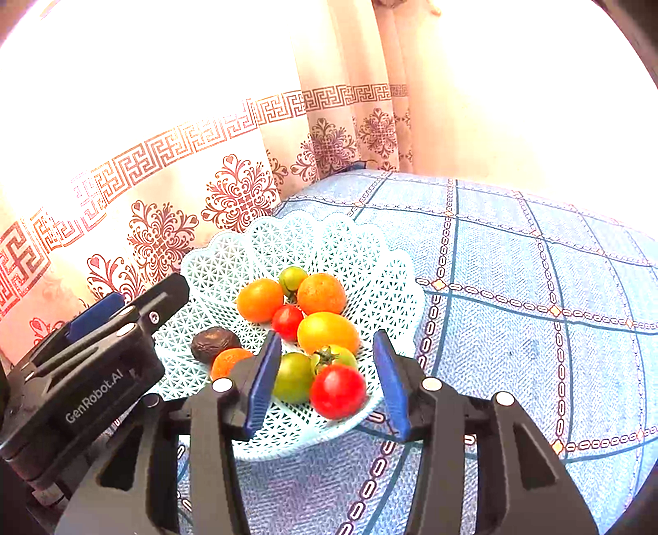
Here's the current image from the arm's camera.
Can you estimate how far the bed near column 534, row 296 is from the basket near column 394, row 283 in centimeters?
Around 15.1 cm.
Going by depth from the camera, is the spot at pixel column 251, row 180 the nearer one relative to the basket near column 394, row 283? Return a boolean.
False
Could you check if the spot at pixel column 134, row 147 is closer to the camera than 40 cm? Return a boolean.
True
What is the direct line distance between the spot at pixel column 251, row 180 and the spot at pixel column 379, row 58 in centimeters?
Around 50.5 cm.
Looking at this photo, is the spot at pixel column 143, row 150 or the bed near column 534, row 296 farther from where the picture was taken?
The spot at pixel column 143, row 150.
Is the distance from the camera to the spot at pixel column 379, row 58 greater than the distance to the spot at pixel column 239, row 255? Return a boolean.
True
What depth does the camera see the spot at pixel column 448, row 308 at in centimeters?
Around 19.6 cm.
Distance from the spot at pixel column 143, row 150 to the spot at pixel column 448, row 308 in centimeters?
Around 39.5 cm.
